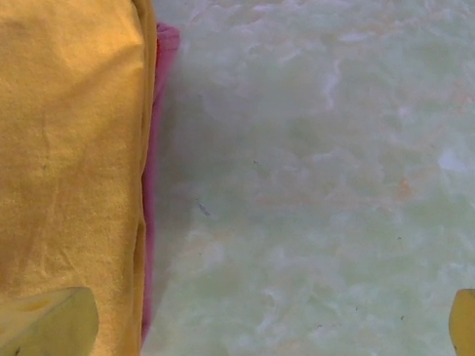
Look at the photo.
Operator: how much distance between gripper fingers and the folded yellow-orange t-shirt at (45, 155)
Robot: 0.128 metres
